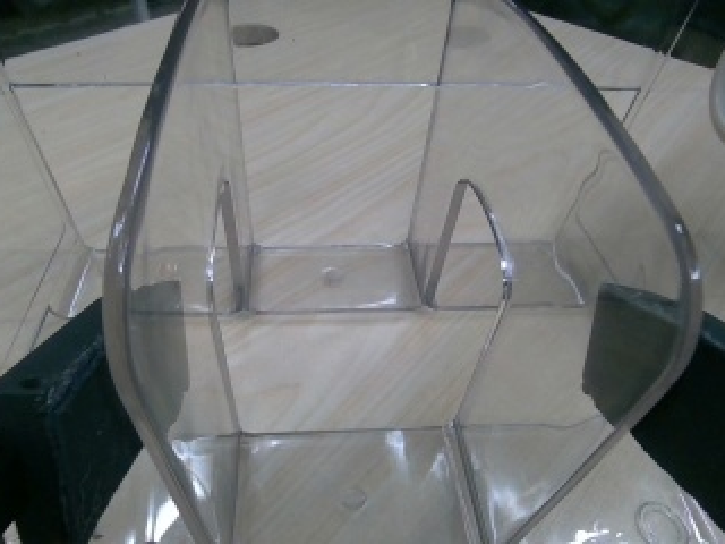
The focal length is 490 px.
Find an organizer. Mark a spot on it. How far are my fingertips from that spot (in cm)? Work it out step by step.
Where the fingertips would meet: pixel (381, 305), depth ≈ 11.4 cm
Organizer: pixel (395, 211), depth ≈ 26.8 cm
Ahead = object depth - fingertip depth = 26.8 - 11.4 = 15.4 cm
Right of the fingertips ≈ 2.0 cm
Down from the fingertips ≈ -4.0 cm
Straight-line distance = √(ahead² + right² + down²) = √(15.4² + 2.0² + (-4.0)²) = 16.0 cm
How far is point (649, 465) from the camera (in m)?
0.176
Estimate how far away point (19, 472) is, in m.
0.058
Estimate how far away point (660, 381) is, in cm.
6.8
